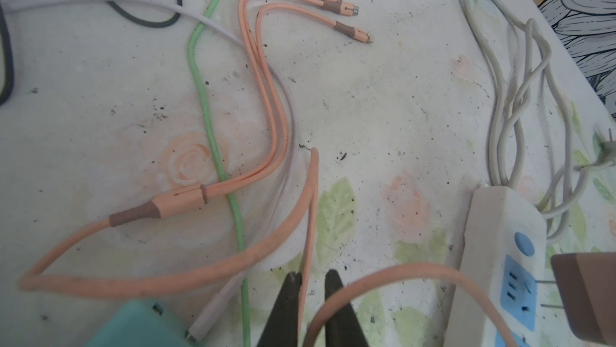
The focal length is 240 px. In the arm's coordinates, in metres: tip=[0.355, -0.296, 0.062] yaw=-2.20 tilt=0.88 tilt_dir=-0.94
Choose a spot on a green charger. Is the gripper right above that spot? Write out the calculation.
Green charger: at (141, 342)
Going straight down, the gripper lands at: (280, 275)
Error right in the image ~ -0.058 m
Error up in the image ~ -0.017 m
Image right, in the arm's axes = (cos(yaw), sin(yaw)) = (cos(-2.20), sin(-2.20)) = (-0.589, -0.808)
Image up, in the arm's axes = (-sin(yaw), cos(yaw)) = (0.808, -0.589)
Move = error right * image right + error up * image up = -0.058 * (-0.589, -0.808) + (-0.017) * (0.808, -0.589) = (0.020, 0.057) m
New position = tip + move = (0.355, -0.296) + (0.020, 0.057) = (0.375, -0.239) m
Distance to move = sqrt(0.020**2 + 0.057**2) = 0.060 m
Lined up (within 0.02 m)? 0.060 >= 0.02, so no
